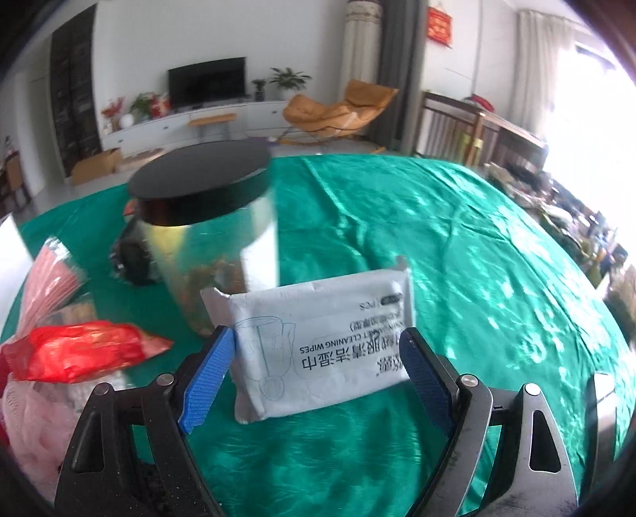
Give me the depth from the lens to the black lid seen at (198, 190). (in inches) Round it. 4
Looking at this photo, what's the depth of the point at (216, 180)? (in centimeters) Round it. 10
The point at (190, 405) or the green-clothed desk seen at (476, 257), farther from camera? green-clothed desk seen at (476, 257)
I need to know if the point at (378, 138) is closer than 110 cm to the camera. Nope.
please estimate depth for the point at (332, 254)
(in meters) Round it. 0.24
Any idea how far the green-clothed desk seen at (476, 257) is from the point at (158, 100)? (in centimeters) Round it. 303
